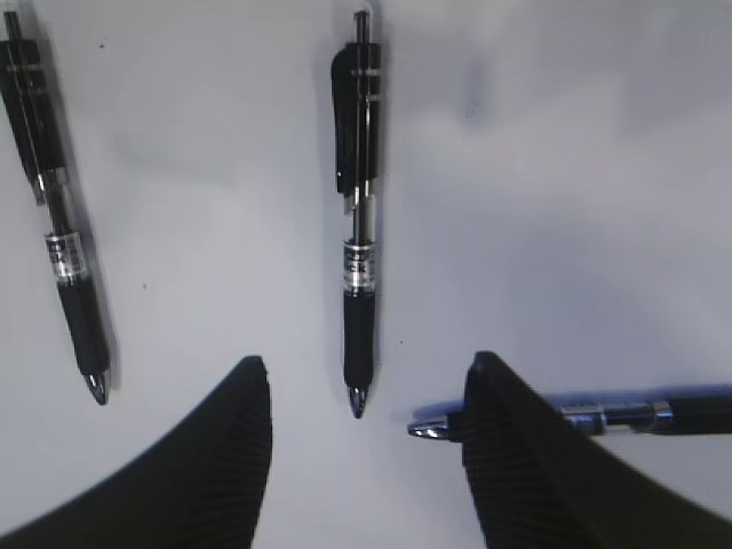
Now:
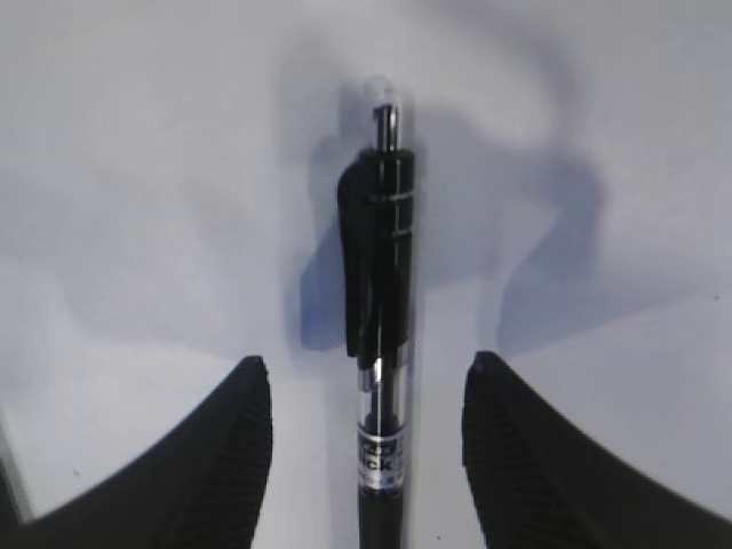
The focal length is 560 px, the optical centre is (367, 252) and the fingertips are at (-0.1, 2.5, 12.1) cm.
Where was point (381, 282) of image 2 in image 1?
[358, 130]
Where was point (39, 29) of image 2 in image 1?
out of view
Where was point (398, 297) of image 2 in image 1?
[370, 142]
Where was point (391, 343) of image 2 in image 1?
[366, 175]
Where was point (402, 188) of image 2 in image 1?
[372, 65]
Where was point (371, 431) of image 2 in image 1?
[351, 243]
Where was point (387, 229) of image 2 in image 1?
[362, 93]
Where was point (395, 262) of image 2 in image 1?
[367, 119]
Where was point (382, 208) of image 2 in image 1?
[359, 80]
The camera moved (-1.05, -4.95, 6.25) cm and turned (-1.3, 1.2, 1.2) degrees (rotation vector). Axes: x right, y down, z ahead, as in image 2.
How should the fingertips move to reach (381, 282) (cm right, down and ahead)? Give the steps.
Same point in image 1: (358, 130)
Lens distortion: small
Without the rotation = (358, 130) rotated by (1.3, -1.2, -1.2) degrees = (343, 117)
Shift in y = 117 − 282 = -165 px
Pixels from centre = 117 − 252 = -135 px
Depth = (focal length × move down − pixels from centre × move ahead) ÷ shift = (560 × (-4.95) − (-135) × 6.25) ÷ (-165) = (-2772 − (-843.75)) ÷ (-165) = -1928.25 ÷ (-165) = 11.7 cm
Right of the camera = (x − centre x) × depth ÷ focal length = (381 − 367) × 11.7 ÷ 560 = 0.3 cm
Down from the camera = (y − centre y) × depth ÷ focal length = (282 − 252) × 11.7 ÷ 560 = 0.6 cm
Offset = (right, down, depth) − fingertips = (0.3, 0.6, 11.7) − (-0.1, 2.5, 12.1) = (0.4, -1.9, -0.4) cm
Would the fingertips close on that exact spot? no
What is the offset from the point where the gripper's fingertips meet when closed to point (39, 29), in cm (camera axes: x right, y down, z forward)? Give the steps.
Same point in image 1: out of view, so can't triangulate
Estimated depth ≈ 11.2 cm
Right of the camera = (x − centre x) × depth ÷ focal length = (39 − 367) × 11.2 ÷ 560 = -6.6 cm
Down from the camera = (y − centre y) × depth ÷ focal length = (29 − 252) × 11.2 ÷ 560 = -4.5 cm
Offset = (right, down, depth) − fingertips = (-6.6, -4.5, 11.2) − (-0.1, 2.5, 12.1) = (-6.5, -7.0, -0.9) cm
Would the fingertips close on that exact spot? no
